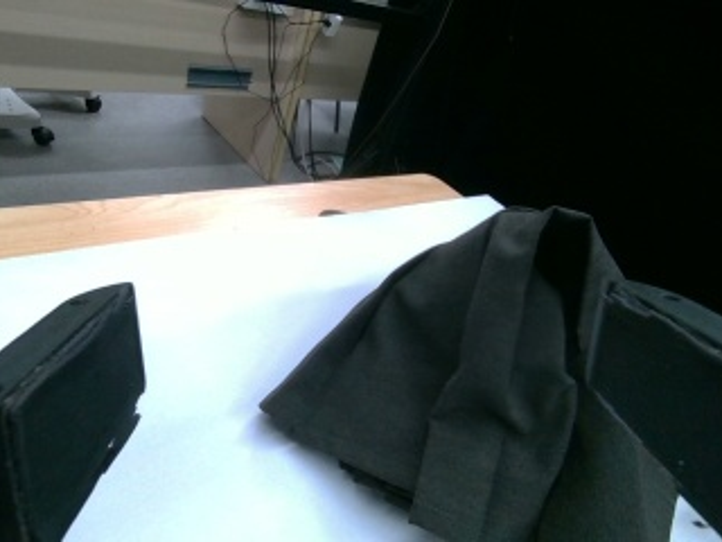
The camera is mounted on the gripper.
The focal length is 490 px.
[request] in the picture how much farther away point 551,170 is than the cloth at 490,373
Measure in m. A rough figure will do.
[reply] 1.2
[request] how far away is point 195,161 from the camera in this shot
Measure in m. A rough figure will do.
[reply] 1.8
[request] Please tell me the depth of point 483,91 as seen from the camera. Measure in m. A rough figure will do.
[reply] 1.6
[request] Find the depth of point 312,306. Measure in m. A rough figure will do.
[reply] 0.4
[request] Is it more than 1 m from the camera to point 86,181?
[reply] yes
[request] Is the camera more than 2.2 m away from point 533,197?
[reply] no
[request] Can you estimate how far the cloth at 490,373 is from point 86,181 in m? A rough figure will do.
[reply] 1.5
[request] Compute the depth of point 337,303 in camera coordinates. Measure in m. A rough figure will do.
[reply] 0.4
